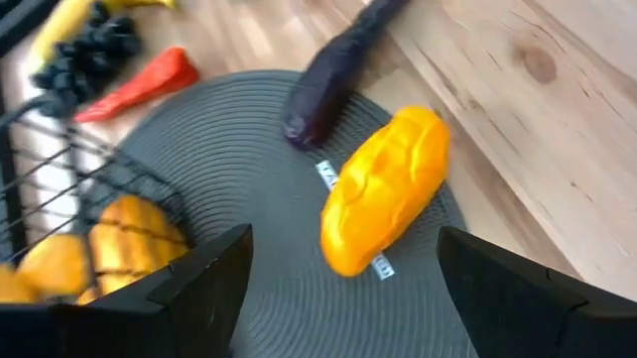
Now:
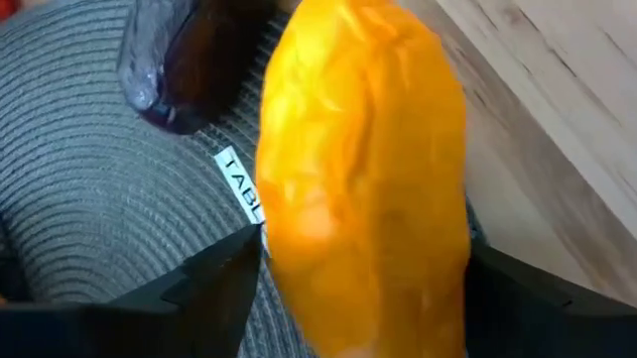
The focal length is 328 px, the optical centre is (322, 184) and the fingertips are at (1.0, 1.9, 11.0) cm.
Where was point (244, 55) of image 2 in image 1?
[336, 115]
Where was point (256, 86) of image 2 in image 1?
[341, 130]
